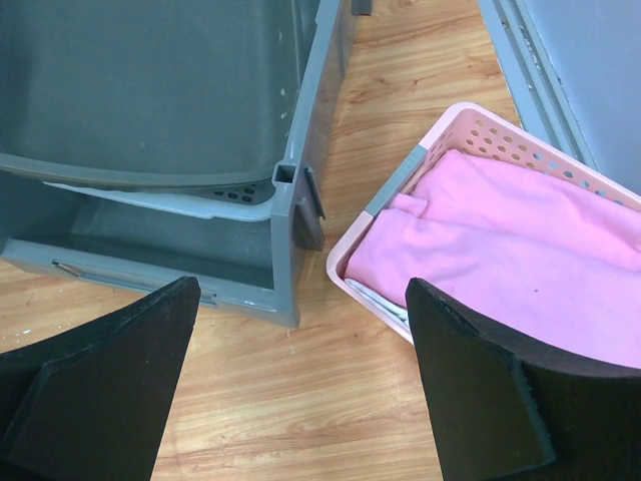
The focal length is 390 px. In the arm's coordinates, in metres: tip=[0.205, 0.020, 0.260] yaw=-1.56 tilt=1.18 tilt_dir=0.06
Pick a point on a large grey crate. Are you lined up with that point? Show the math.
Large grey crate: at (56, 230)
Spot straight below the gripper: (336, 335)
Offset right in the image: about -0.291 m
Offset up in the image: about 0.103 m
Image right, in the arm's axes = (cos(yaw), sin(yaw)) = (cos(-1.56), sin(-1.56)) = (0.011, -1.000)
Image up, in the arm's axes = (-sin(yaw), cos(yaw)) = (1.000, 0.011)
Move = offset right * image right + offset up * image up = -0.291 * (0.011, -1.000) + 0.103 * (1.000, 0.011) = (0.100, 0.292) m
Goal = tip + move = (0.205, 0.020) + (0.100, 0.292) = (0.305, 0.312) m
Distance to move = sqrt(0.100^2 + 0.292^2) = 0.309 m
Lined up (within 0.02 m)? 0.309 >= 0.02, so no
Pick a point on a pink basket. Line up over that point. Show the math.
Pink basket: at (471, 129)
Spot straight below the gripper: (336, 335)
Offset right in the image: about 0.135 m
Offset up in the image: about 0.188 m
Image right, in the arm's axes = (cos(yaw), sin(yaw)) = (cos(-1.56), sin(-1.56)) = (0.011, -1.000)
Image up, in the arm's axes = (-sin(yaw), cos(yaw)) = (1.000, 0.011)
Move = offset right * image right + offset up * image up = 0.135 * (0.011, -1.000) + 0.188 * (1.000, 0.011) = (0.189, -0.133) m
Goal = tip + move = (0.205, 0.020) + (0.189, -0.133) = (0.394, -0.113) m
Distance to move = sqrt(0.189^2 + (-0.133)^2) = 0.231 m
Lined up already (within 0.02 m)? 0.231 >= 0.02, so no
